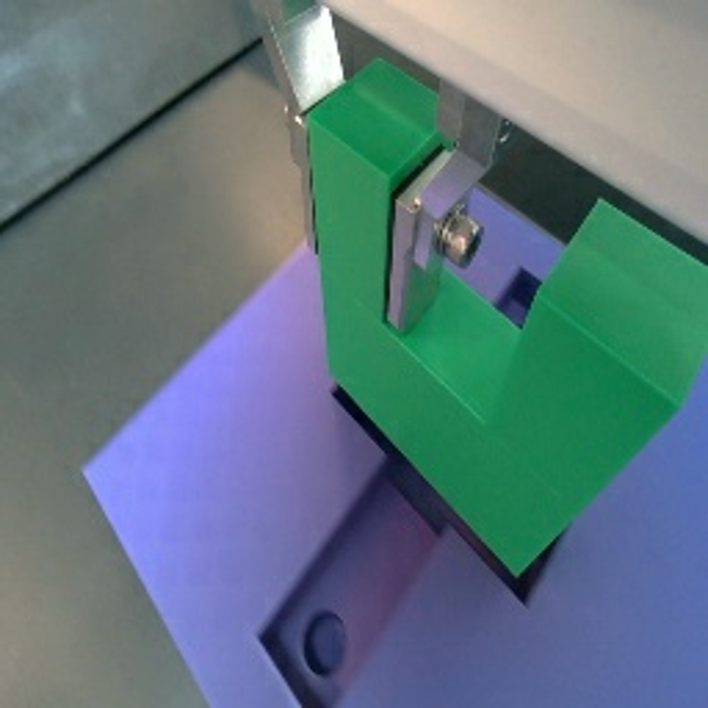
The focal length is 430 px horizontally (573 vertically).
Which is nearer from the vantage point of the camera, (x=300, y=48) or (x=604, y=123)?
(x=604, y=123)

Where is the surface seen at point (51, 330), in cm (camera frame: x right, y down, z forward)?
(-20.6, -1.2, 29.9)

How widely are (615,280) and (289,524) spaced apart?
0.447 ft

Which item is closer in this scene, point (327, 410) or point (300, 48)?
point (300, 48)

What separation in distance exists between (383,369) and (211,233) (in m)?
0.22

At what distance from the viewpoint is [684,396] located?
83mm

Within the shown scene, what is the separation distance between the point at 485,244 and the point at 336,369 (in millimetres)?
106

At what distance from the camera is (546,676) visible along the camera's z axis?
0.15 metres

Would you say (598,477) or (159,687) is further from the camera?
(159,687)

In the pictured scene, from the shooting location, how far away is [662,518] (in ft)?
0.56

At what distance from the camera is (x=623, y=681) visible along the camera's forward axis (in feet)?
0.49

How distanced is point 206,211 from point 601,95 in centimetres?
31.9

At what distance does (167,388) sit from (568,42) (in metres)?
0.20

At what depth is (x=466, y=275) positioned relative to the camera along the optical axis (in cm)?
22.9

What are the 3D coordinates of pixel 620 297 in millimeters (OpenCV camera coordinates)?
(59, -9, 92)

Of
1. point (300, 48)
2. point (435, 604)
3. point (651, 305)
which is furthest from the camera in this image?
point (435, 604)

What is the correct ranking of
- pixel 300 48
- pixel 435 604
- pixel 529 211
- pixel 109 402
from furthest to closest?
pixel 529 211, pixel 109 402, pixel 435 604, pixel 300 48

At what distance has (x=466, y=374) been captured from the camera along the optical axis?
13.8 cm

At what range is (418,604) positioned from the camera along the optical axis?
0.16m

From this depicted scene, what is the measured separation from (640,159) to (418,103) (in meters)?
0.07

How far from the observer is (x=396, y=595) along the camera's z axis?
0.18 metres

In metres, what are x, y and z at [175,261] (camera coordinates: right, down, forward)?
(-0.126, -0.051, 0.319)

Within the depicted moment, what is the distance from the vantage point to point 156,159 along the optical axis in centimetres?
37.0
